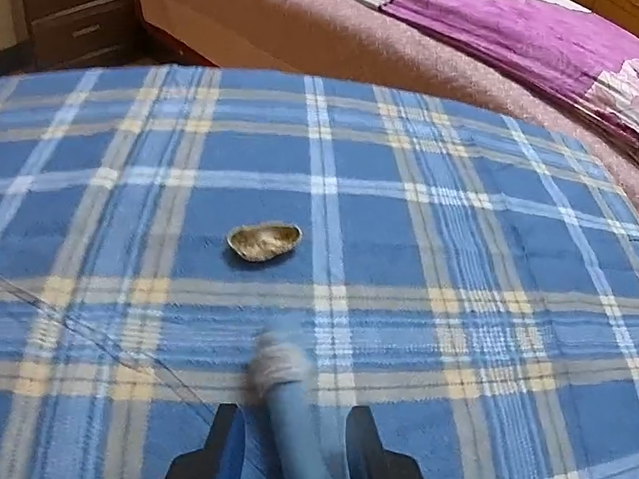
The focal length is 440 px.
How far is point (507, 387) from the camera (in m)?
0.15
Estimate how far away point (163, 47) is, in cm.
124.9
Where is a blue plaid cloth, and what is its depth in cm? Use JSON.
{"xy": [55, 175], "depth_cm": 18.9}
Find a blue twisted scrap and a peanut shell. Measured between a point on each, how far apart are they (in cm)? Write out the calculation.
Blue twisted scrap: at (303, 441), depth ~ 12.3 cm
Peanut shell: at (263, 242), depth ~ 17.4 cm
Gap in the image plane ~ 6.6 cm
Depth gap = 17.4 - 12.3 = 5.1 cm
Total distance = sqrt(gap in the image plane**2 + depth gap**2) = sqrt(6.6**2 + 5.1**2) = 8.3 cm
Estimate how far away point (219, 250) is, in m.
0.17
